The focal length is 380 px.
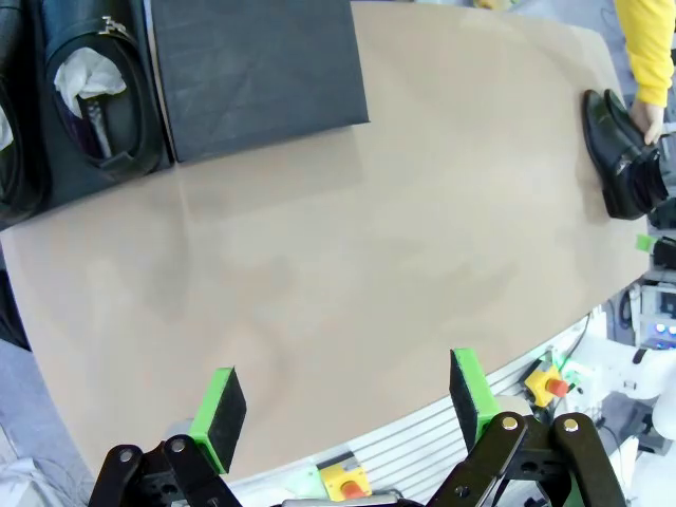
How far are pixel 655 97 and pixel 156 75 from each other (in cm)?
86.8

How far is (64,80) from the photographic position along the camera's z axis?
21.5 cm

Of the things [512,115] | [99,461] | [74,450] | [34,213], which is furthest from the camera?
[74,450]

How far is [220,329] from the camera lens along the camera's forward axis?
0.434 metres

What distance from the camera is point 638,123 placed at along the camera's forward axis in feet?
1.998

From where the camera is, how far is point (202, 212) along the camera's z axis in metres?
0.420

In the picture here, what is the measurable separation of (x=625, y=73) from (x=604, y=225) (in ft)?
7.854

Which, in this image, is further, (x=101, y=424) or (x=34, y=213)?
(x=101, y=424)

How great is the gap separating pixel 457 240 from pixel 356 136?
205 mm

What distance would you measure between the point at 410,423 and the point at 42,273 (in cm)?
66.4

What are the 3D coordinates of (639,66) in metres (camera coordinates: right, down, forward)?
(0.586, -0.380, 0.515)

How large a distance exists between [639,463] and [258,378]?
2619 mm

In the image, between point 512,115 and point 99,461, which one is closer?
point 99,461

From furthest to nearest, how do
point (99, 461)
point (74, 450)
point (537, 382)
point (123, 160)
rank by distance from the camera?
1. point (74, 450)
2. point (537, 382)
3. point (99, 461)
4. point (123, 160)

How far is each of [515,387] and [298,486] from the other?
514 millimetres

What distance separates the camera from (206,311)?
428 mm

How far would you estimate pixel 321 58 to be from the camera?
1.227 ft

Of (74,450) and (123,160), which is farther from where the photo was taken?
(74,450)

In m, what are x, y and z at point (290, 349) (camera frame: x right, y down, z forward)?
(-0.061, 0.110, 0.463)

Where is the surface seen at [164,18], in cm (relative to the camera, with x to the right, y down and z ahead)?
(-17.5, -23.9, 29.8)

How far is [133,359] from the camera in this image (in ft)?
1.314

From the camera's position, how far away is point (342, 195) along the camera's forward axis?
0.474 m

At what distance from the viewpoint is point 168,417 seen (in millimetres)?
417
